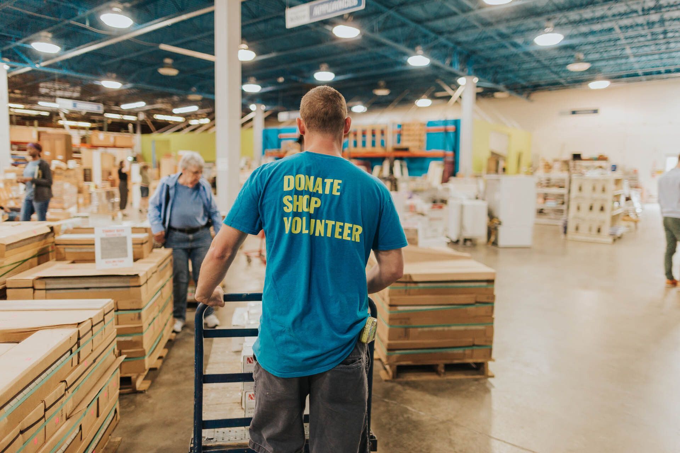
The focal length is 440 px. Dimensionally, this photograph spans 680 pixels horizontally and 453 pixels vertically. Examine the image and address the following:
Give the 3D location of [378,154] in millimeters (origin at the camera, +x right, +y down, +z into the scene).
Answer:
(1298, -2412, 14633)

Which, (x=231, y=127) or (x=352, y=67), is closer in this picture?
(x=231, y=127)

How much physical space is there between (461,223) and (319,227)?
32.1ft

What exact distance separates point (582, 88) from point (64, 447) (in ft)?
73.0

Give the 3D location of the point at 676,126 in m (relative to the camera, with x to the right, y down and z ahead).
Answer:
(13.50, -4.03, 17.55)

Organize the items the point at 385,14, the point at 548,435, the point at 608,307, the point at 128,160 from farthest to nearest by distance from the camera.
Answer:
1. the point at 128,160
2. the point at 385,14
3. the point at 608,307
4. the point at 548,435

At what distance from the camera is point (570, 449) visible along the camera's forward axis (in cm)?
285

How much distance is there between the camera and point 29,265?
345cm

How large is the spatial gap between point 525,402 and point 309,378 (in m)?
2.57

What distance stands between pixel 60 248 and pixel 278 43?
467 inches

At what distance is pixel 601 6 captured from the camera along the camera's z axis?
10328mm

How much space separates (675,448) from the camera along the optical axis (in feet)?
9.48

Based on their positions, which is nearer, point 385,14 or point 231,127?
point 231,127

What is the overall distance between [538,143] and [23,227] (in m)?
21.0

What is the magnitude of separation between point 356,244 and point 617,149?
69.5ft

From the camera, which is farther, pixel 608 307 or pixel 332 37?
pixel 332 37

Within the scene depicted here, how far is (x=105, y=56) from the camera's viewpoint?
15.2 m

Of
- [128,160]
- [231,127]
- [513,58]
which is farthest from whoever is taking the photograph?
[128,160]

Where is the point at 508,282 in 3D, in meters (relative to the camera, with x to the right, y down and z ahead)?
(2.78, 0.93, 7.21)

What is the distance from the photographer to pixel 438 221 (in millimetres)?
6867

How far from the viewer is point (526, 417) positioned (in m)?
3.24

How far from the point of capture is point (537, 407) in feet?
11.1

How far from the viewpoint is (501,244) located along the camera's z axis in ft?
34.8
